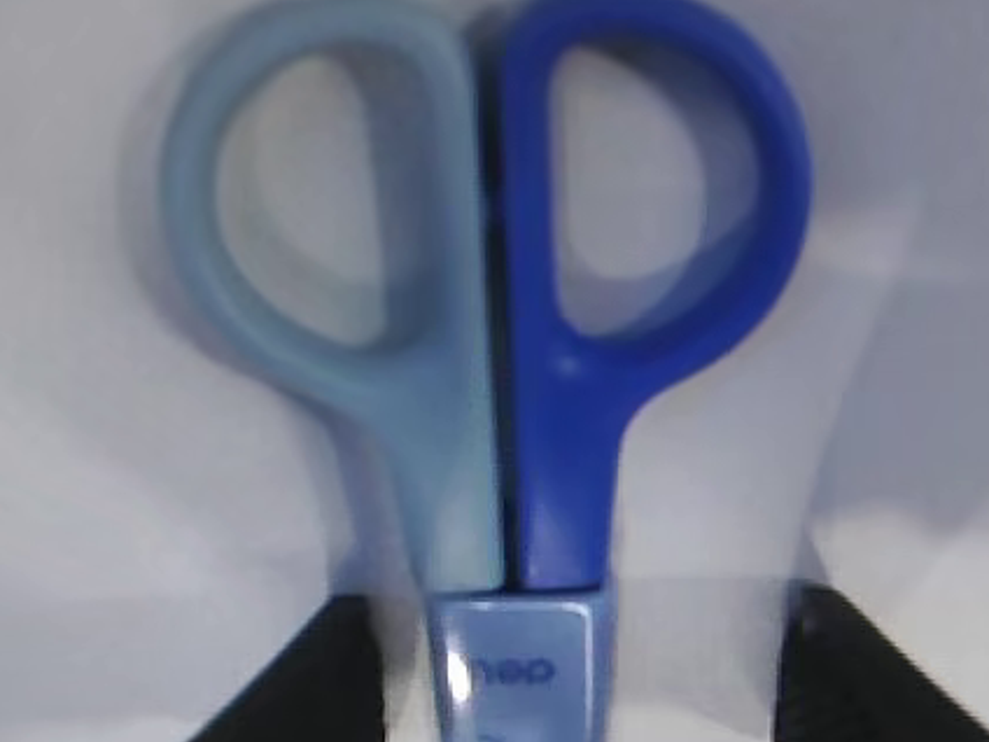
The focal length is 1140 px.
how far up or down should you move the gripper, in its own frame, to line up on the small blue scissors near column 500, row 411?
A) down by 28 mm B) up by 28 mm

B

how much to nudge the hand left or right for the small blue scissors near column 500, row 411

left by 7 mm

